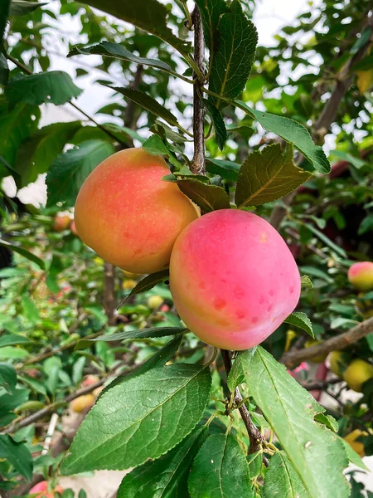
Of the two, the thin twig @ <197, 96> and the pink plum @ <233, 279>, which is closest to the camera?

Looks like the pink plum.

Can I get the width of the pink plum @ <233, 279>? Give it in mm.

Maybe 50 mm.

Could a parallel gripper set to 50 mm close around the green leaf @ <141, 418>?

yes

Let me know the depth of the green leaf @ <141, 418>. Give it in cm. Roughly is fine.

It's roughly 19 cm from the lens.

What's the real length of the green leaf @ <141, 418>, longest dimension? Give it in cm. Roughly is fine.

Maybe 6 cm.

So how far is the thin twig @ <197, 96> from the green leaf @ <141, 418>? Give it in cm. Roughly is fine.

The distance is about 13 cm.

